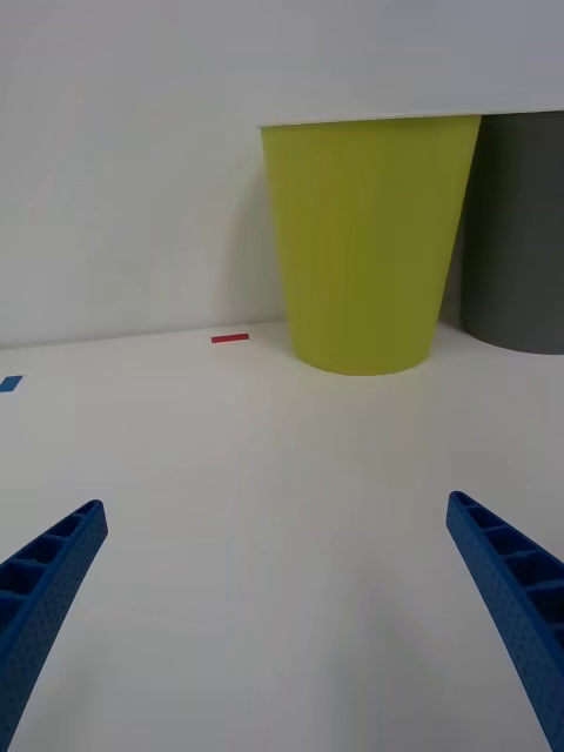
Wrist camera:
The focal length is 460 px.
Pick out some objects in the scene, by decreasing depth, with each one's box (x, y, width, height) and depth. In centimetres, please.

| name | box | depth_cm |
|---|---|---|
| dark gray cup | [462, 112, 102, 242] | 46.9 |
| yellow-green cup | [262, 116, 217, 259] | 38.0 |

